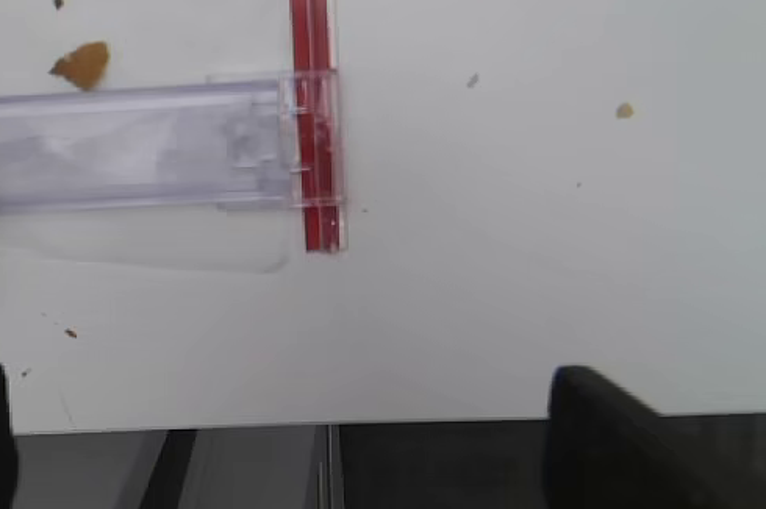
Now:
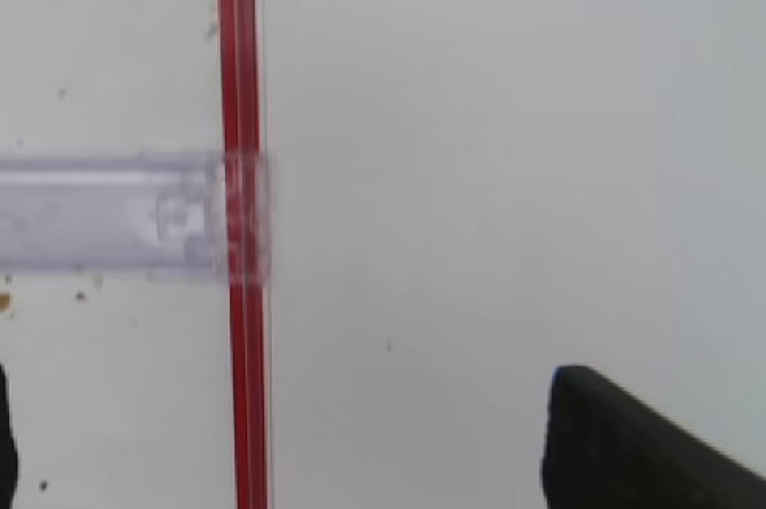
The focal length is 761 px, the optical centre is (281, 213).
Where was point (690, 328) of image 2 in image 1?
out of view
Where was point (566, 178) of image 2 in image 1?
out of view
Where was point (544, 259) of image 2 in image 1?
out of view
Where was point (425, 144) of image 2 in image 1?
out of view
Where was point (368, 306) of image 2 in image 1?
out of view
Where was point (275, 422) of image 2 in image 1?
out of view
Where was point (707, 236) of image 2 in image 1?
out of view
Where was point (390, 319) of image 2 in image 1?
out of view
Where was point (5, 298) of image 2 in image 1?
out of view
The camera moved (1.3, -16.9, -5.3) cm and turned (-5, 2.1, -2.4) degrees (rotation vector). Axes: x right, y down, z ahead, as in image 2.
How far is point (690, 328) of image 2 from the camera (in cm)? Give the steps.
Match in image 1: out of view, so can't triangulate
Estimated depth: about 23.3 cm
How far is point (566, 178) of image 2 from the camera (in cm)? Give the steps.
Match in image 1: out of view, so can't triangulate
Estimated depth: about 22.0 cm
